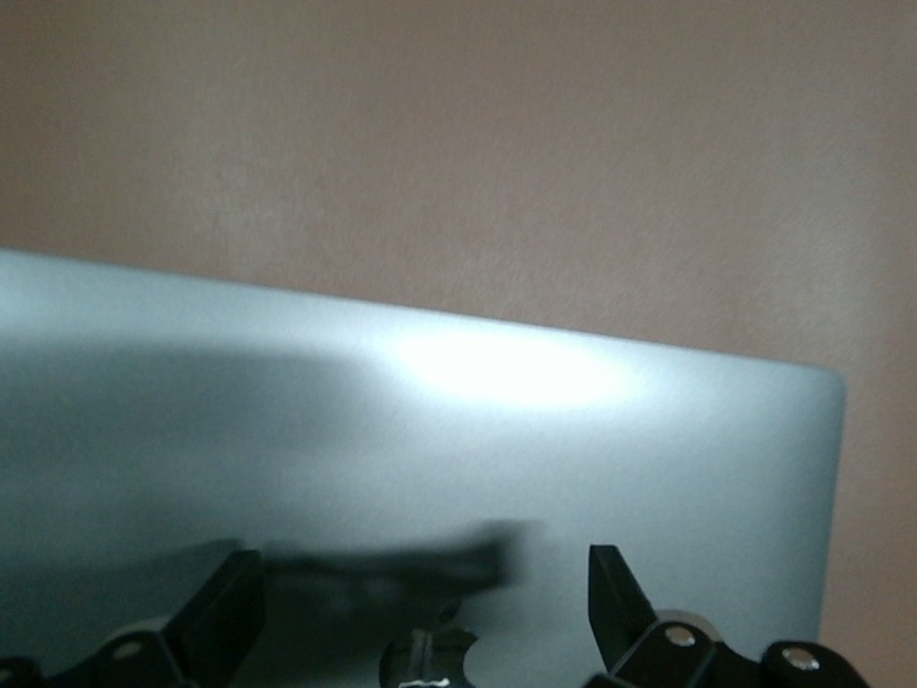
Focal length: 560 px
Q1. Determine whether the gripper is lined up with the laptop to a tolerance of 1 centimetre. Write 1 for yes and 0 for no.
A1. 0

Q2. Report the distance the laptop lies ahead of the fingertips along the gripper's heading.
A2. around 0.9 centimetres

